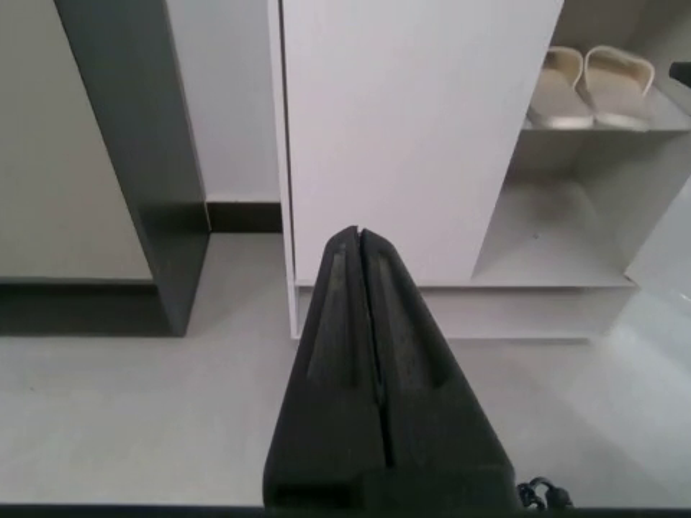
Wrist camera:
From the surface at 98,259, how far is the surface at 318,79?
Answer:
roughly 357 millimetres
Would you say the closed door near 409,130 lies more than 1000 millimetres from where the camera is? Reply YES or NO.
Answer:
NO
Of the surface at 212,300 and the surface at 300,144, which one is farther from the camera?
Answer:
the surface at 212,300
